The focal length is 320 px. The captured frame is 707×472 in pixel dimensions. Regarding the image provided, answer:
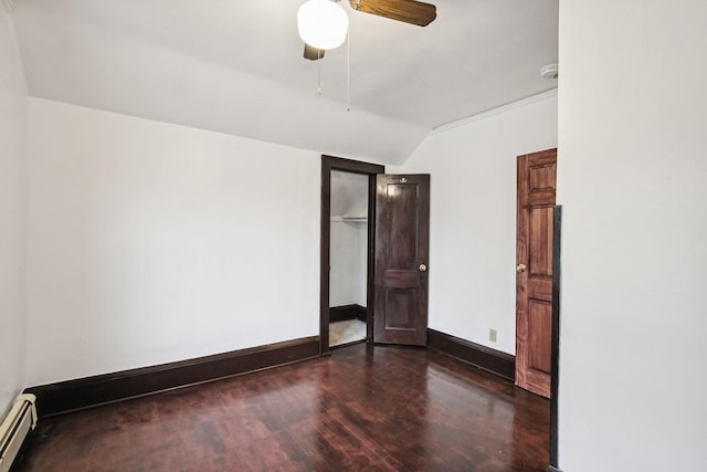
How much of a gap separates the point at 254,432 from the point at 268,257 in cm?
163

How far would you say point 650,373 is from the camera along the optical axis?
1296 mm

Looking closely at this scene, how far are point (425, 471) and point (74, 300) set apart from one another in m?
2.74

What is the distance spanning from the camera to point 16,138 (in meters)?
2.05

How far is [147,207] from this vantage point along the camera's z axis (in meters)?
2.73

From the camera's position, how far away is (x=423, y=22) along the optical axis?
60.2 inches

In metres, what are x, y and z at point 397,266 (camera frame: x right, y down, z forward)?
(0.55, 0.39, 4.05)

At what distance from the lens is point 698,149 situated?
1.19 m

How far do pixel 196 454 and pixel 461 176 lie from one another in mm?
3402

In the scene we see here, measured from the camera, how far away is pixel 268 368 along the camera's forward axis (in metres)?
3.29

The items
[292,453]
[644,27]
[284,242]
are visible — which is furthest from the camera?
[284,242]

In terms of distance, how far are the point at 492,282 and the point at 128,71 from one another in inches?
141

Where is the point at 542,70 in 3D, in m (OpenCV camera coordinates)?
(1.42, -1.25, 2.42)

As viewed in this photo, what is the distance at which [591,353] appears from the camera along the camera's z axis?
146cm

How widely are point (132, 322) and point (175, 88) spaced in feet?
6.29

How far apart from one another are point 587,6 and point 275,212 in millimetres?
2814

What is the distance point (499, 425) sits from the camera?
7.66 feet

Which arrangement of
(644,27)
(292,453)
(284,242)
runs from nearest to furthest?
(644,27) → (292,453) → (284,242)

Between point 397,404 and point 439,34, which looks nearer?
point 439,34

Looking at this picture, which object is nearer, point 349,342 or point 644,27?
point 644,27

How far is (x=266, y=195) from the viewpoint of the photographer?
131 inches

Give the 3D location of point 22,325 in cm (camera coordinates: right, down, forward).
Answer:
(-226, 61, 220)

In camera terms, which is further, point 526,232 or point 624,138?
point 526,232
